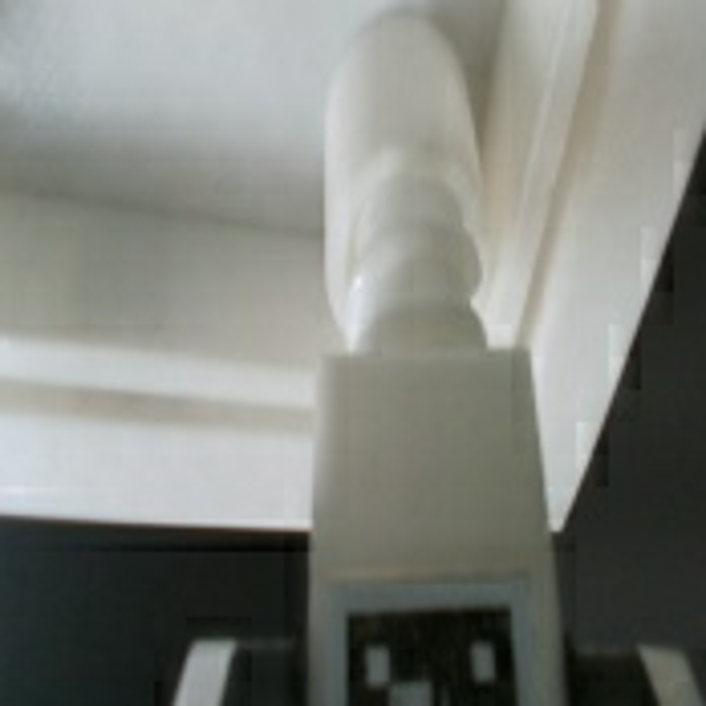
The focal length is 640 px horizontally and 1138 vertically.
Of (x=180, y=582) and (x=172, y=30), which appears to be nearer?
(x=172, y=30)

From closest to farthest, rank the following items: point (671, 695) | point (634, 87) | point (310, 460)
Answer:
point (671, 695) < point (634, 87) < point (310, 460)

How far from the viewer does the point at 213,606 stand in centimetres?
22.5

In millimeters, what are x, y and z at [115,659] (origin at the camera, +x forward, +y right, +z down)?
(236, -85, 62)

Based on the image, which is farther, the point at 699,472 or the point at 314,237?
the point at 699,472

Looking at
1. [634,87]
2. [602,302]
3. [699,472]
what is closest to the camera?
[634,87]

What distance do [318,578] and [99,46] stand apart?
0.093 meters

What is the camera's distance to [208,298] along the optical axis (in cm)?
14.9

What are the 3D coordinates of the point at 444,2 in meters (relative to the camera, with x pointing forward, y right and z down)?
(0.134, 0.019, -0.042)

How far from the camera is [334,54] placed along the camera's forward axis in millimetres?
138

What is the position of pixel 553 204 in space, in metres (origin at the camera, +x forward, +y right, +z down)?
(0.122, 0.039, -0.016)

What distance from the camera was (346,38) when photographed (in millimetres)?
137

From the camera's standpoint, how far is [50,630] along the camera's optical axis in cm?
22.7

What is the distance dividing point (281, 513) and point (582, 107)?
0.292ft

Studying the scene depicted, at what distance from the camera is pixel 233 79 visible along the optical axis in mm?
141

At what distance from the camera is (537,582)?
0.074 metres

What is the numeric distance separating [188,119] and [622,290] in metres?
0.096

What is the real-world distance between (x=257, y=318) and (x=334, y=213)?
0.048 metres

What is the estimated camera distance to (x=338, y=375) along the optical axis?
0.083 meters

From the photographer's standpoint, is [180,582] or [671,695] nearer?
[671,695]

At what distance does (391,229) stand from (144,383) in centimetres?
7.3

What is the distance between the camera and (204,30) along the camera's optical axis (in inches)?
5.34

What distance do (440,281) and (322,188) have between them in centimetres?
6.7
